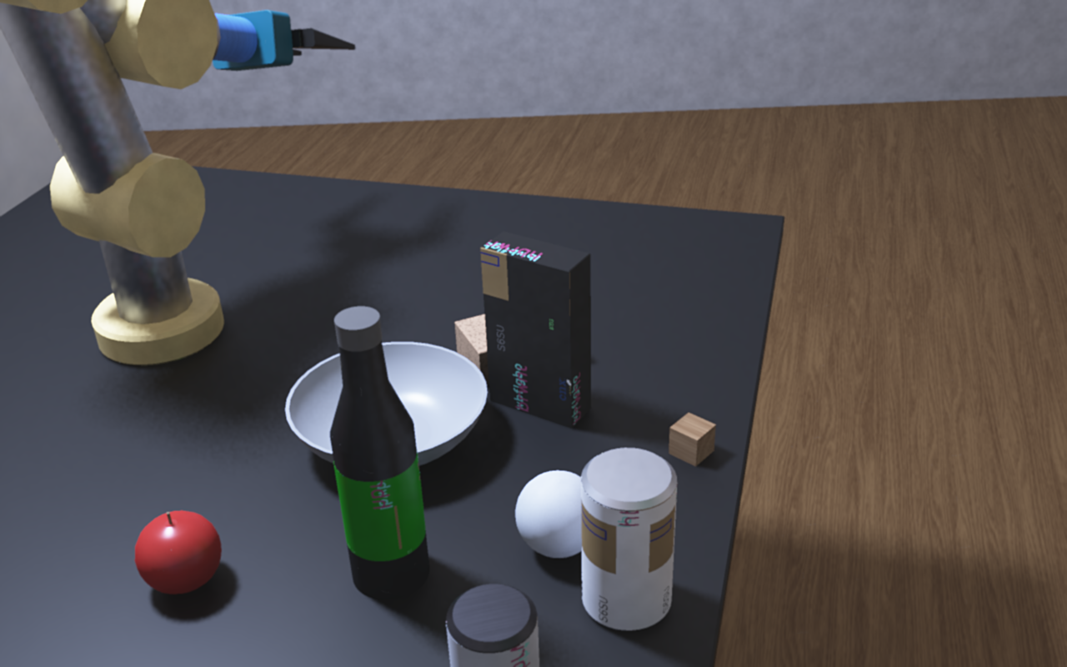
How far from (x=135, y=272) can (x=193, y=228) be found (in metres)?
0.071

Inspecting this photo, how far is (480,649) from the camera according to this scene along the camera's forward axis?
2.047 feet

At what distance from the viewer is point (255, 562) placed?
34.50 inches

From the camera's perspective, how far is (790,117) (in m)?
3.536

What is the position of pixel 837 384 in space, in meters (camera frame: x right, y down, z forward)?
(0.625, 0.105, 2.285)

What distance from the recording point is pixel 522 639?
24.78 inches

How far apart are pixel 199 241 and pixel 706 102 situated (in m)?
2.535

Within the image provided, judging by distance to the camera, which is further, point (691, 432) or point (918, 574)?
point (918, 574)

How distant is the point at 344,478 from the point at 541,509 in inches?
5.95

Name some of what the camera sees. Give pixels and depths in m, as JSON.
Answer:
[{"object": "box", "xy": [538, 327], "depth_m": 0.973}, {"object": "can", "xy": [628, 538], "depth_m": 0.751}]

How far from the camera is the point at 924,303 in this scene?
100.23 inches

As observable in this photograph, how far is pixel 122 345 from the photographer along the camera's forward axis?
1108 mm

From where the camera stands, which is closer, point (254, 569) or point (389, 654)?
point (389, 654)

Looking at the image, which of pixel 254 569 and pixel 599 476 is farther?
pixel 254 569

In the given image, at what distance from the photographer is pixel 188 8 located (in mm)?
1012

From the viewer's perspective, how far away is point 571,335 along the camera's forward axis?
95.9 cm

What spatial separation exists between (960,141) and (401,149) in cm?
169.1

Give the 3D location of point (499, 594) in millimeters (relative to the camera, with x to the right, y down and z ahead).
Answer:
(-20, 154, 655)
